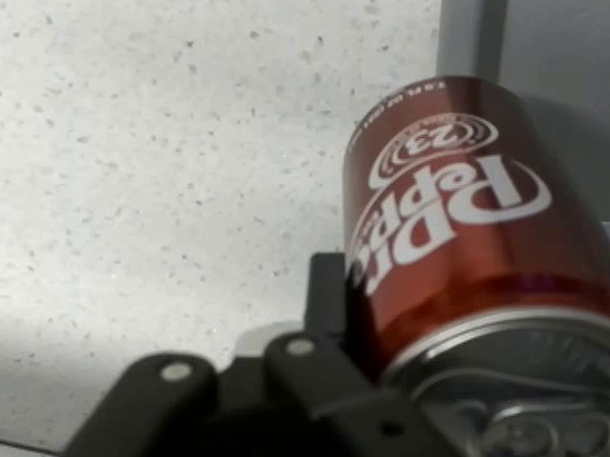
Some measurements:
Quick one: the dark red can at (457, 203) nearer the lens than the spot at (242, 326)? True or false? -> true
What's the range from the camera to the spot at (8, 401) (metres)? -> 0.369 m from the camera.
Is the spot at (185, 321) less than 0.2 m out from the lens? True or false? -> false
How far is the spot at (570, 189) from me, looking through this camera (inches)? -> Close to 6.3 in.
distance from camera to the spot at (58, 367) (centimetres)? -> I'd estimate 35.1 cm.
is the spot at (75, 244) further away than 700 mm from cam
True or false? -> false
